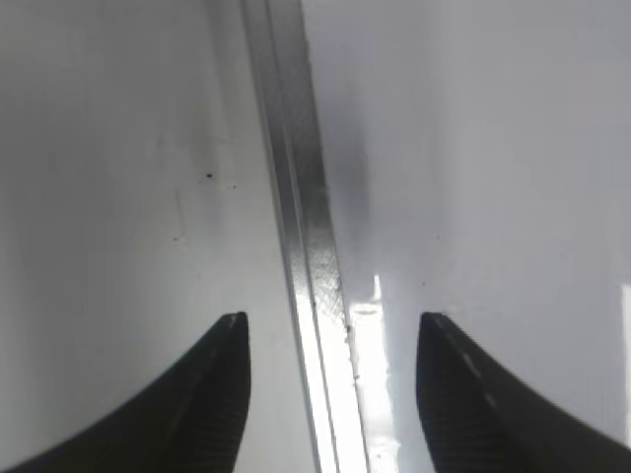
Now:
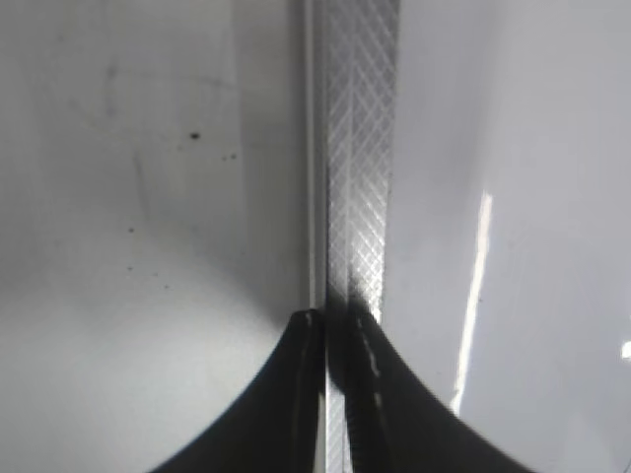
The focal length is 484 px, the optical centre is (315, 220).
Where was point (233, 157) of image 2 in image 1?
[234, 187]
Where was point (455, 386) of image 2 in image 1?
hidden
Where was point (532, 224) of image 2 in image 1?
[460, 221]
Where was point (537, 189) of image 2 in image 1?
[456, 194]
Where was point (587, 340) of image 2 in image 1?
[545, 326]
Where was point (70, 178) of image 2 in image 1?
[135, 204]
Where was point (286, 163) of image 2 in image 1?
[265, 186]
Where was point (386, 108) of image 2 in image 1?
[321, 142]
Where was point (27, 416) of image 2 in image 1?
[107, 372]
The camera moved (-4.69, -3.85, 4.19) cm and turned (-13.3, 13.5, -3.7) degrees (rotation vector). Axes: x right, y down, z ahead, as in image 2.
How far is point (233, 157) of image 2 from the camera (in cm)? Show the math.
In image 1: (234, 187)
Lens distortion: small
Without the rotation = (234, 187) rotated by (13.3, -13.5, 3.7) degrees = (109, 53)
Disparity in x = 109 − 233 = -124 px
Pixels from centre = 109 − 315 = -206 px
Depth = (focal length × move right − pixels from centre × move ahead) / disparity = (484 × (-4.69) − (-206) × 4.19) / (-124) = (-2269.96 − (-863.14)) / (-124) = -1406.82 / (-124) = 11.3 cm
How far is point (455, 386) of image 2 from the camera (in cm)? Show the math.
In image 1: hidden, so can't triangulate
Depth by eye ≈ 14.7 cm
